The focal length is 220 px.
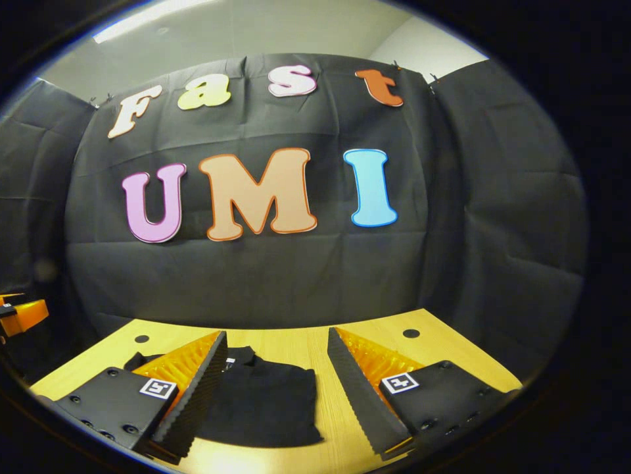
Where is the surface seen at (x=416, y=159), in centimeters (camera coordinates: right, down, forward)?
(40.8, -34.5, 73.8)

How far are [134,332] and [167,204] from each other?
54.1cm

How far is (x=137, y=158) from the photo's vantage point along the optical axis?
0.566 m

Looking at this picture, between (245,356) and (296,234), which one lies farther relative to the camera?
(296,234)

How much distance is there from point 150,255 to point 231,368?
1.715ft

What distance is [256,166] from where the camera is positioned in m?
0.643

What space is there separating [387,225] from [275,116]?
22.89 inches

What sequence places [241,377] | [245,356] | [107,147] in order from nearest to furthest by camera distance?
1. [241,377]
2. [245,356]
3. [107,147]

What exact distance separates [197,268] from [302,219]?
1.272 feet

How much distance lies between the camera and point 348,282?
70.3 centimetres

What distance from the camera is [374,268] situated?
0.714 meters

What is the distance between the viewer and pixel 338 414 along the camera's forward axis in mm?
274

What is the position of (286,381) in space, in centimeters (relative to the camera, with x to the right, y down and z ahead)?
(-4.4, 35.3, 37.1)

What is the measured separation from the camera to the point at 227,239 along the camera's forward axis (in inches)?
25.38

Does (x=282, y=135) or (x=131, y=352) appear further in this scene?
(x=282, y=135)

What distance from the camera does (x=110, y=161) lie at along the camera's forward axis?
533 millimetres

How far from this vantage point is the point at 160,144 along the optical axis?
1.917ft

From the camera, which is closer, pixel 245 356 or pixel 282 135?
pixel 245 356

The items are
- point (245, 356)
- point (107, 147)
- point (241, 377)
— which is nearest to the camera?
point (241, 377)

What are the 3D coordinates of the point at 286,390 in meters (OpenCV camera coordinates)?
(-0.040, 0.356, 0.341)

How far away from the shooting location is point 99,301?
21.12 inches

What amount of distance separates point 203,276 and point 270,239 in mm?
267

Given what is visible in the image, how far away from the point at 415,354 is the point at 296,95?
104.8cm
